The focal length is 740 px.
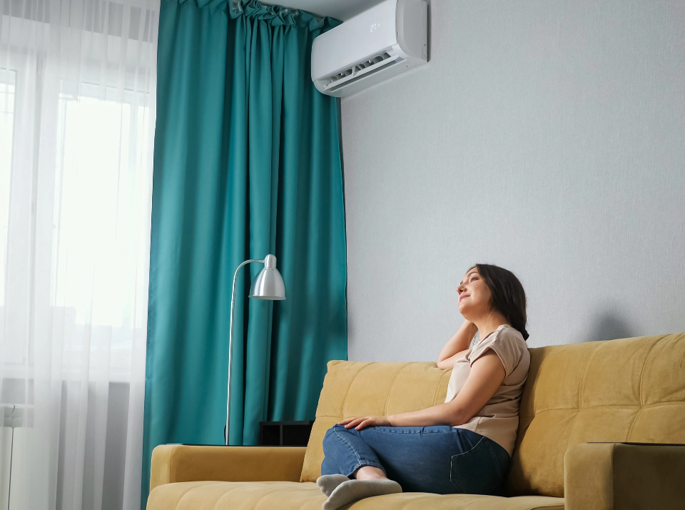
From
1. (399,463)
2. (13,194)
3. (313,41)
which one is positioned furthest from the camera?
(313,41)

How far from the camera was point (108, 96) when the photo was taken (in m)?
3.45

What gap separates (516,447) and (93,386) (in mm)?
1992

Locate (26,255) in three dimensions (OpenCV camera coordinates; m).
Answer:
(-1.36, 0.00, 3.19)

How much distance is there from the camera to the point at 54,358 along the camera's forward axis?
320 centimetres

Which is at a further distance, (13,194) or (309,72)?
(309,72)

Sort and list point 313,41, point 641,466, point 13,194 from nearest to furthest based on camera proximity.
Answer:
point 641,466 < point 13,194 < point 313,41

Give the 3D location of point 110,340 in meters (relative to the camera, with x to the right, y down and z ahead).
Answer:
(-1.03, 0.38, 3.29)

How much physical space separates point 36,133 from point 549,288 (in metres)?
2.28

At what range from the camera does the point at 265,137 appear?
3.72 meters

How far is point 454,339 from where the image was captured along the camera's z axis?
2609mm

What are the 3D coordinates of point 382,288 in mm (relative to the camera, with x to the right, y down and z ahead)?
(195, 161, 3596)

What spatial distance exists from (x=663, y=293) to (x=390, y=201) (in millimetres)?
1539

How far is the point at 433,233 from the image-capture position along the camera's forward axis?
10.9 ft

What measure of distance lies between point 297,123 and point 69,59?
114cm

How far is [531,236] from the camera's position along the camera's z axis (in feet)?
9.26

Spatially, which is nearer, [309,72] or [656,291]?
[656,291]

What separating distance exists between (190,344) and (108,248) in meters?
0.58

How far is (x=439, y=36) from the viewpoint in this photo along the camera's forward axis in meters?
3.42

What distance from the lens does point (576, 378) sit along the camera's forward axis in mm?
1979

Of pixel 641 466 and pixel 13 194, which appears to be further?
pixel 13 194

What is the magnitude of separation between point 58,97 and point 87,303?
0.93 metres

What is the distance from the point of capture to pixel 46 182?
10.7 feet
